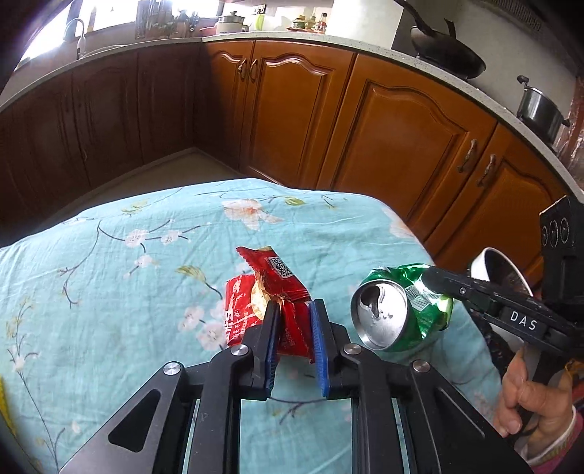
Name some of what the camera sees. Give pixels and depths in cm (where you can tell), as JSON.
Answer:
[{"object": "floral tablecloth", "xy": [128, 292], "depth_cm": 15.1}, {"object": "red snack wrapper", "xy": [288, 292]}]

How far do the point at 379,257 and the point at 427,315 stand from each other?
0.123 metres

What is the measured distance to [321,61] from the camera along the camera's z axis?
53.5 centimetres

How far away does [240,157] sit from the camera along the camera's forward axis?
1014 millimetres

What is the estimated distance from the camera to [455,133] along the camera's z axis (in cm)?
43.2

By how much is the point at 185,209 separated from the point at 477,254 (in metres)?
0.778

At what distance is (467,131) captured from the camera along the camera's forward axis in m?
0.403

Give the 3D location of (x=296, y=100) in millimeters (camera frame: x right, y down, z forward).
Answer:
(0, -524, 677)

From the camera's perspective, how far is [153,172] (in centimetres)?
100.5

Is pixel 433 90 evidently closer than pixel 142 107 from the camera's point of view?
Yes

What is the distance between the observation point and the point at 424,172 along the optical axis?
0.553 m

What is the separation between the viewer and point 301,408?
0.127 meters

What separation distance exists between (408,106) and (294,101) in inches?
15.73

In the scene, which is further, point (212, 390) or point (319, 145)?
point (319, 145)

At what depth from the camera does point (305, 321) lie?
98mm

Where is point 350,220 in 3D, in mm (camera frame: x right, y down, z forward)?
(67, -35, 271)

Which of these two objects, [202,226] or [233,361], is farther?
[202,226]

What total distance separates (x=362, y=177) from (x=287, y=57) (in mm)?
517
